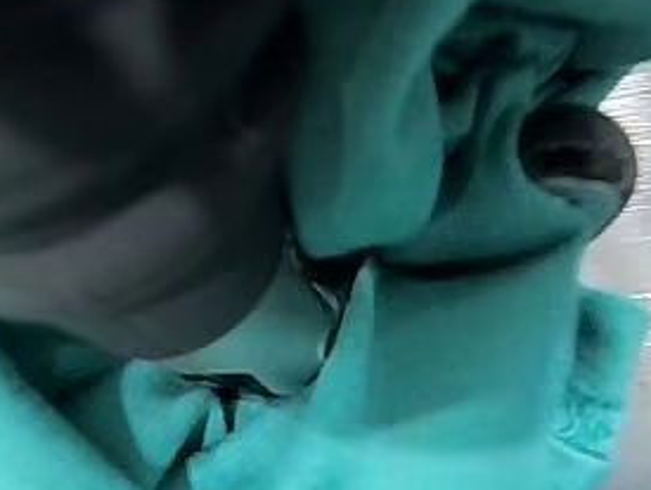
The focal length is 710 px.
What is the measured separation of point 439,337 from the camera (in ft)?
0.302

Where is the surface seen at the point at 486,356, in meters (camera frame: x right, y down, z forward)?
(0.021, 0.014, 0.091)

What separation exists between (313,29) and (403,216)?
2.2cm

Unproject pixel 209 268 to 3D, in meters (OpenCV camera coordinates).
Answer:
(-0.012, 0.003, 0.075)

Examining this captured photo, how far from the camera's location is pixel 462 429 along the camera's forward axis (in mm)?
91

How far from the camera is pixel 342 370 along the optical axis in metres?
0.091

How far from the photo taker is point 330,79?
0.072 meters

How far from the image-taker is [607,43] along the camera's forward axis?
0.086 meters

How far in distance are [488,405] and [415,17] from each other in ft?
0.160

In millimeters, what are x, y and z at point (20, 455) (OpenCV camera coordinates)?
(-39, 27, 86)

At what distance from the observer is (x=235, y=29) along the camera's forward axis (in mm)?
65

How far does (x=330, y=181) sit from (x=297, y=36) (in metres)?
0.015

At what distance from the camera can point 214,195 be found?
71 millimetres

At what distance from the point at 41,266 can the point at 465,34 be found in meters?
0.052

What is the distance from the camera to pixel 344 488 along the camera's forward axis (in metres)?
0.089

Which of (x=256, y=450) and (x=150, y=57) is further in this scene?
(x=256, y=450)

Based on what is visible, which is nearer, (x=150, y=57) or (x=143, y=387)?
(x=150, y=57)

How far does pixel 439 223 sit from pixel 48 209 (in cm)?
4.5

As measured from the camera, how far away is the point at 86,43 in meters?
0.059

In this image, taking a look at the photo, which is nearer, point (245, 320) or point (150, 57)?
point (150, 57)

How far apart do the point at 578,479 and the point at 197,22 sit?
86mm
